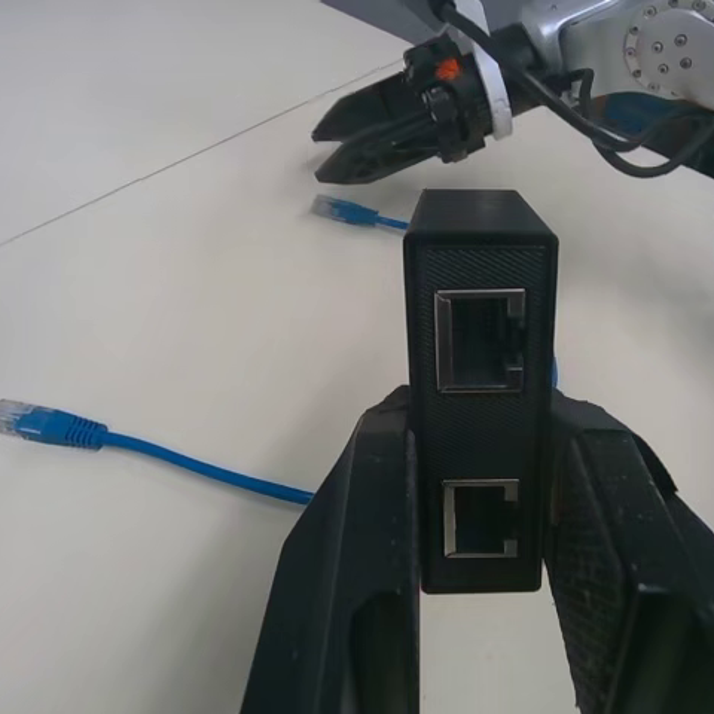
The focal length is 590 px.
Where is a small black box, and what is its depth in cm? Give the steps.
Position in the image: (481, 253)
Opposite edges: (411, 391), (551, 391)
Size in pixels = 551 - 411 = 140 px
Actual size: about 1.9 cm
Depth = focal length * actual size / size in pixels = 590 * 1.9 / 140 = 8.0 cm
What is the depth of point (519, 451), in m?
0.081
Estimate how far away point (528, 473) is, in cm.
8.2
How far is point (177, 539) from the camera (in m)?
0.201
